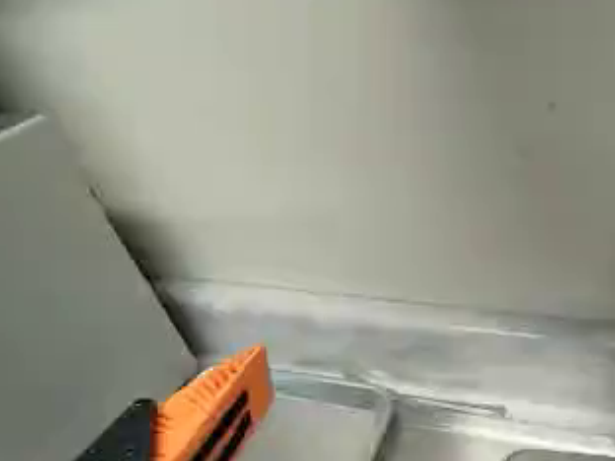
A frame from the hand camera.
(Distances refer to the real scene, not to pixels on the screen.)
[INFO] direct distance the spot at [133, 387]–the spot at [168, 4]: 0.344m.
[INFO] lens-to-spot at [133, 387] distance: 0.514m.
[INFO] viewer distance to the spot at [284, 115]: 0.416m.
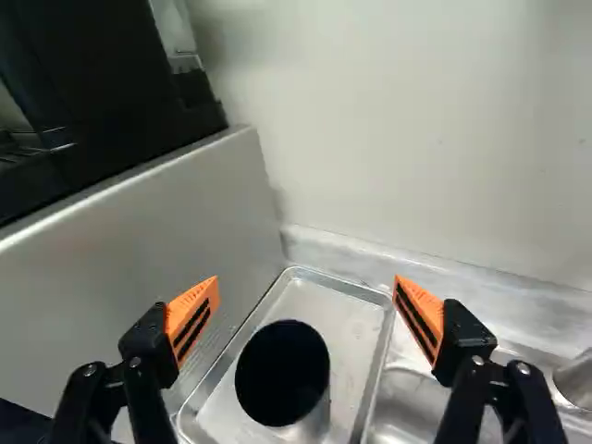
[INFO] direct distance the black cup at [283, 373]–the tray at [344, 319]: 0.166m.
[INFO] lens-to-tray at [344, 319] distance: 0.409m.
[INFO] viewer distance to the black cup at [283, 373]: 0.277m.
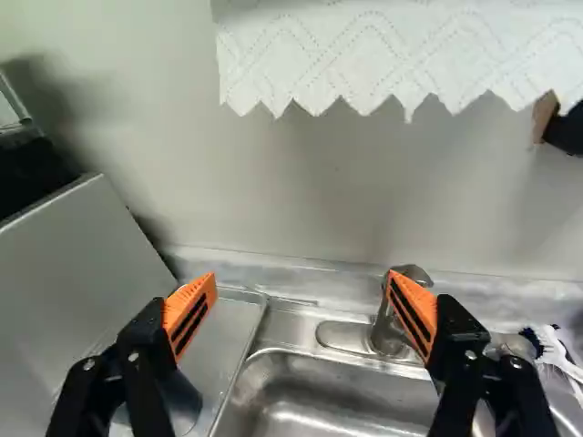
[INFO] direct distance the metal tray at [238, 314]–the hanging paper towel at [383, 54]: 0.501m.
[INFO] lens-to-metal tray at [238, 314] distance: 0.482m.
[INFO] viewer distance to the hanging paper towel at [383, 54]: 0.102m.
